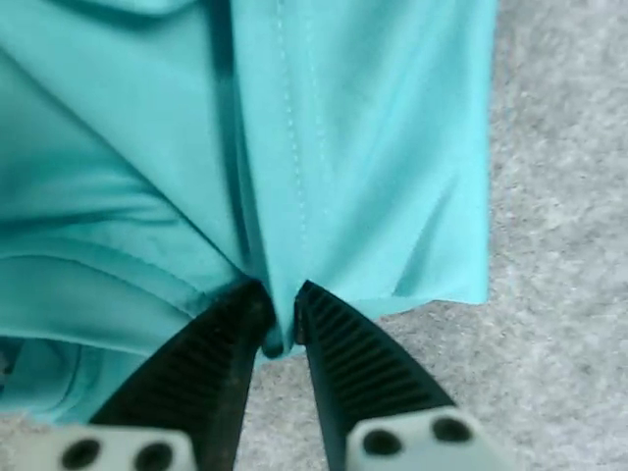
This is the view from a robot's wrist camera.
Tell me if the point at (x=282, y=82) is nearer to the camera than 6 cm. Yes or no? No
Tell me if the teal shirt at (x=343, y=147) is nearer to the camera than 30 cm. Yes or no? Yes
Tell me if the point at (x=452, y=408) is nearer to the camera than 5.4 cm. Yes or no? No
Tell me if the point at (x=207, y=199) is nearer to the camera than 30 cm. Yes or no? Yes
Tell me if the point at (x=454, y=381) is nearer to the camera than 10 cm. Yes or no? No
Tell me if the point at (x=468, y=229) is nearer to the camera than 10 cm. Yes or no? No
